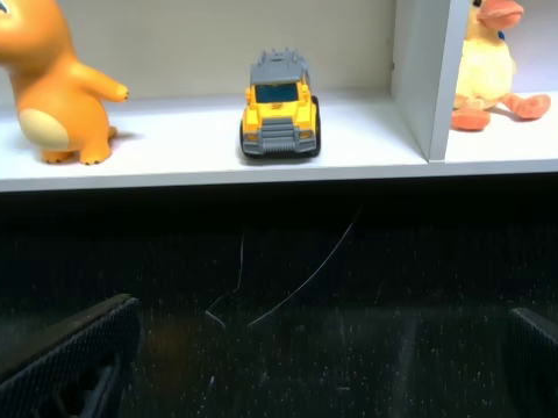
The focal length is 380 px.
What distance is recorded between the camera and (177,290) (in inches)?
12.89

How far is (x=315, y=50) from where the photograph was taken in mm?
422

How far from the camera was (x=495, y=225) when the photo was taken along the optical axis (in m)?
0.358

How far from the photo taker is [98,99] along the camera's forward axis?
1.044ft

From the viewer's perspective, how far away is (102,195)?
0.478m

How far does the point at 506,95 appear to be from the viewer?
33.0cm

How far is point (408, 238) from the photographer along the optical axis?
1.168 ft

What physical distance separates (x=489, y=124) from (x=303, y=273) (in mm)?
210

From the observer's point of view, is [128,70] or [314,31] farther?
[128,70]

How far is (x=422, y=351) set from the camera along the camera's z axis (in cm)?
25.3

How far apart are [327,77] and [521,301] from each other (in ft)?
1.001

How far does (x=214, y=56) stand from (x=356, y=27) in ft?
0.531

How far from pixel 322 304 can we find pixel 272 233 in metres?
0.106

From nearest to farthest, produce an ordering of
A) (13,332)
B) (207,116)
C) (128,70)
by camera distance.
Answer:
(13,332)
(207,116)
(128,70)

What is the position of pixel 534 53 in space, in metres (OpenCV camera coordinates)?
(0.261, -0.159, 0.368)

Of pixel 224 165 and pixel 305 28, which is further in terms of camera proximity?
pixel 305 28

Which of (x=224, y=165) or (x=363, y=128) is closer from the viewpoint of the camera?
(x=224, y=165)

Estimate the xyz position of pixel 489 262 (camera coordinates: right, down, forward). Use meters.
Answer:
(0.184, 0.047, 0.317)

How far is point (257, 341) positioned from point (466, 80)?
280 mm

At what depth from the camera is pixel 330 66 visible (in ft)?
1.412

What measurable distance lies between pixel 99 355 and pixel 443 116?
0.263 m

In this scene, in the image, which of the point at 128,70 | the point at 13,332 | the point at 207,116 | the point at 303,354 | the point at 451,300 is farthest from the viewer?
the point at 128,70

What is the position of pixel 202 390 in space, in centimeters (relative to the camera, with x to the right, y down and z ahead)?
(-4.9, 11.8, 24.7)
